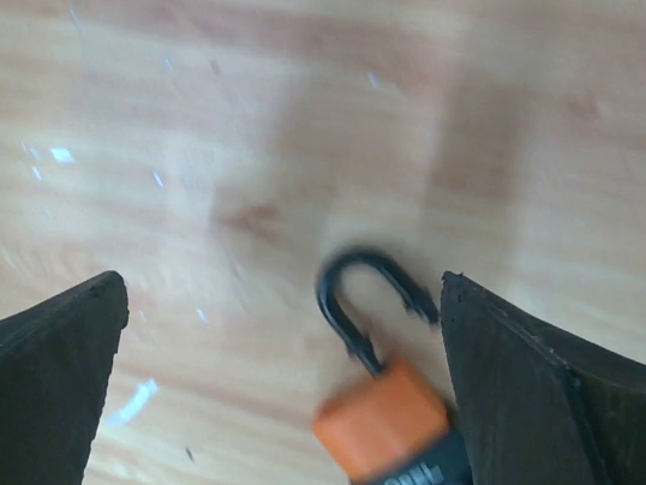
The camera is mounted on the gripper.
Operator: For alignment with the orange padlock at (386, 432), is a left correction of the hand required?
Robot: No.
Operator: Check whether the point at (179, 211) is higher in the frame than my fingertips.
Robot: Yes.
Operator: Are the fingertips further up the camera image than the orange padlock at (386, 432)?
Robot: Yes.
